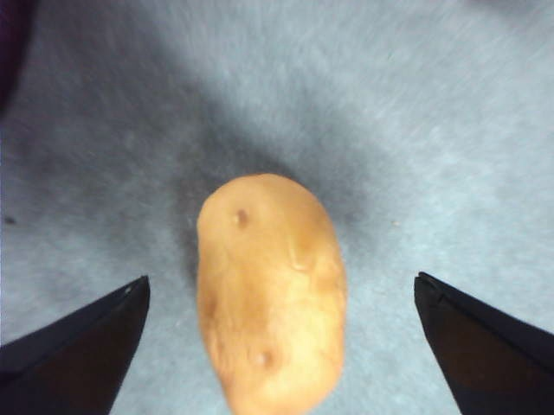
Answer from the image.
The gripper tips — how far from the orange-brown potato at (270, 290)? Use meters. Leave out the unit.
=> 0.004
